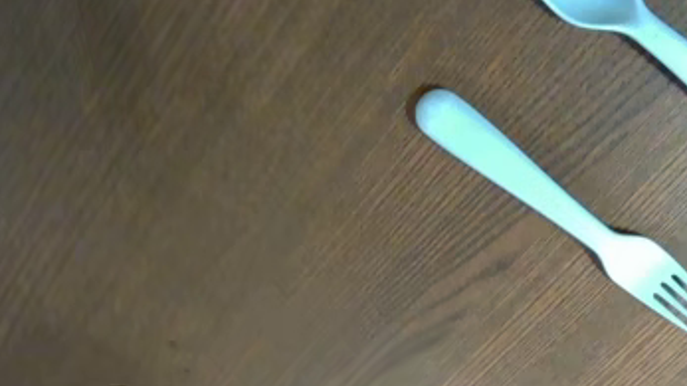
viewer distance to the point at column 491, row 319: 307 millimetres.
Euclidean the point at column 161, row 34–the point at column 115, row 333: 161 millimetres.
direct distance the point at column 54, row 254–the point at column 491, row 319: 227 millimetres.
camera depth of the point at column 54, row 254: 359 millimetres.
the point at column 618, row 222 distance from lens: 278 millimetres.
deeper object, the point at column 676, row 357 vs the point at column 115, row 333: The point at column 115, row 333.
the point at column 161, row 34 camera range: 310 millimetres.
